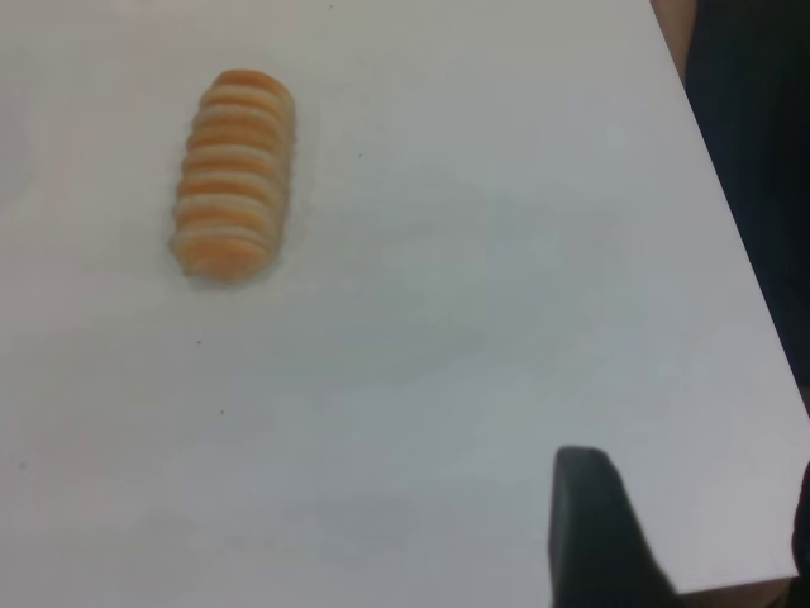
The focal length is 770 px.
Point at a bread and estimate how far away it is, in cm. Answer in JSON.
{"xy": [232, 174], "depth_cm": 44.8}
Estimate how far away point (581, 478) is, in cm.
11.3
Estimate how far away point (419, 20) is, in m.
0.568
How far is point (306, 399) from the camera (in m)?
0.437
